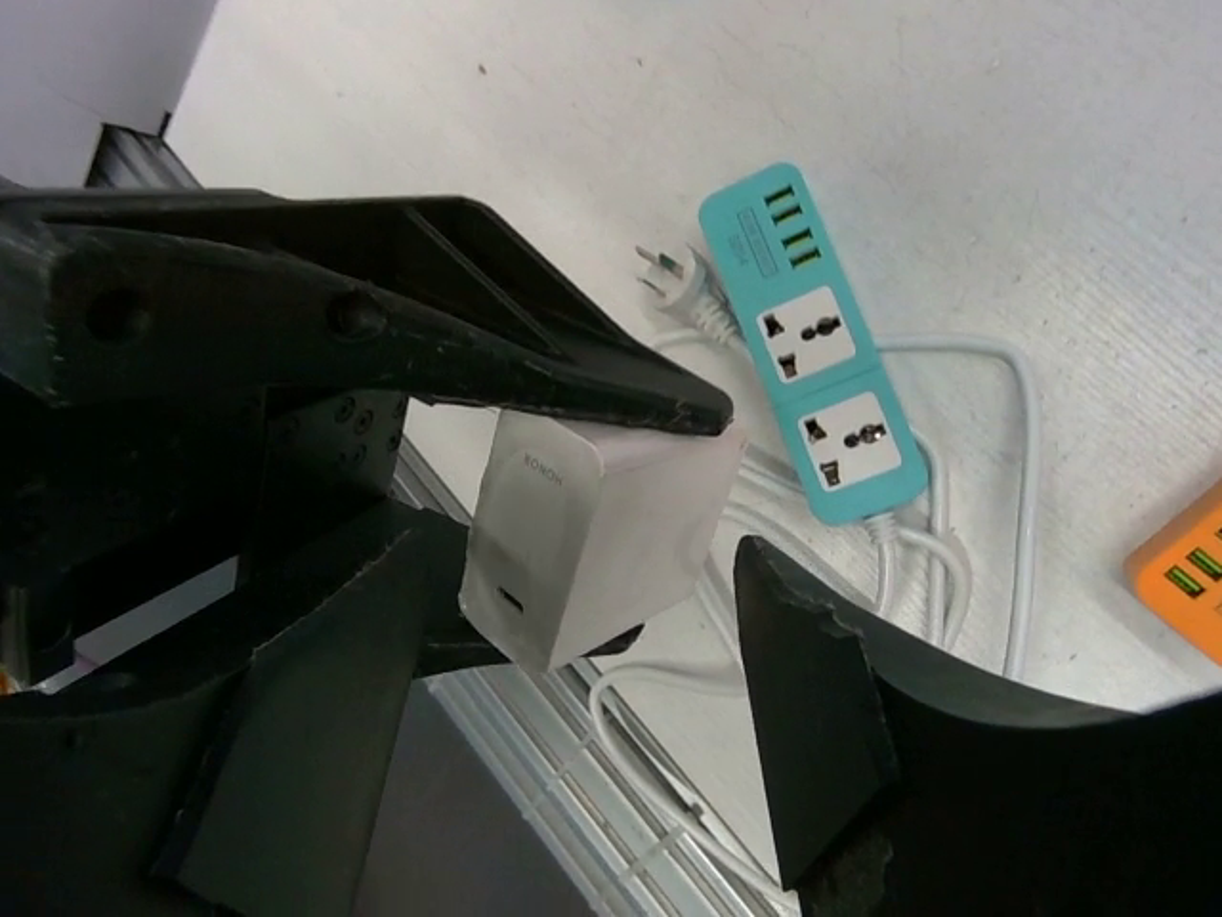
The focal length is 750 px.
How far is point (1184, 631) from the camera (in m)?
0.27
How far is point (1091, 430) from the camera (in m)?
0.31
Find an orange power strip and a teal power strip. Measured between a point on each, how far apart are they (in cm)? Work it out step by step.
Orange power strip: at (1173, 572), depth ≈ 27.3 cm
Teal power strip: at (850, 444), depth ≈ 31.1 cm
Gap across the image ≈ 11.9 cm
Depth gap = 31.1 - 27.3 = 3.8 cm
Straight-line distance = √(gap across the image² + depth gap²) = √(11.9² + 3.8²) = 12.5 cm
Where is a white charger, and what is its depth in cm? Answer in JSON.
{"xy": [596, 516], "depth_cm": 14.1}
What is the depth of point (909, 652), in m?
0.09
